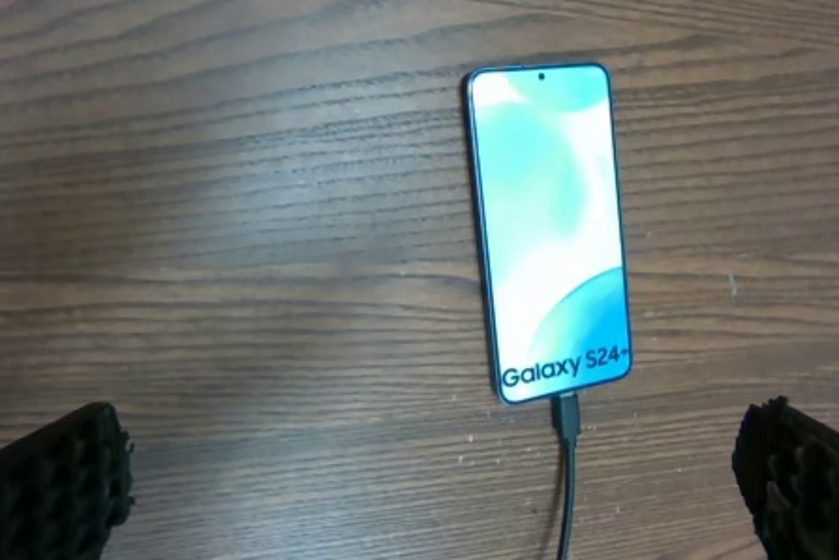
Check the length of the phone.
0.155 m.
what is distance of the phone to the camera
0.282 m.
